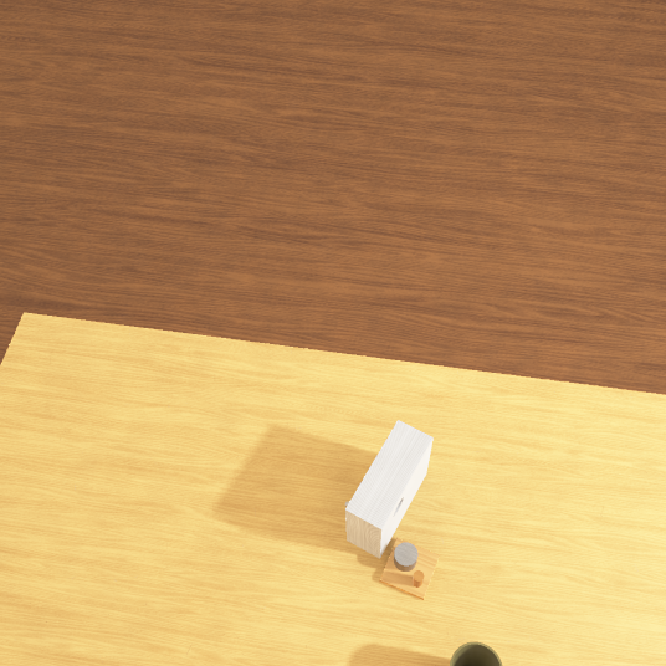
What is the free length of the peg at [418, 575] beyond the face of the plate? approximately 3.4 centimetres
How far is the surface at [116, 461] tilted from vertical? approximately 90°
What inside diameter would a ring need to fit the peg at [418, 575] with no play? approximately 1.5 centimetres
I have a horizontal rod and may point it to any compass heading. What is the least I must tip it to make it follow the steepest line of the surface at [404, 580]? approximately 1°
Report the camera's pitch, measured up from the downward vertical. approximately 32°
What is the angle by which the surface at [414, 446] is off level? approximately 0°
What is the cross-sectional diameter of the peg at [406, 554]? approximately 3.3 centimetres
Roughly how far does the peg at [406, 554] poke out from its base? approximately 3.1 centimetres
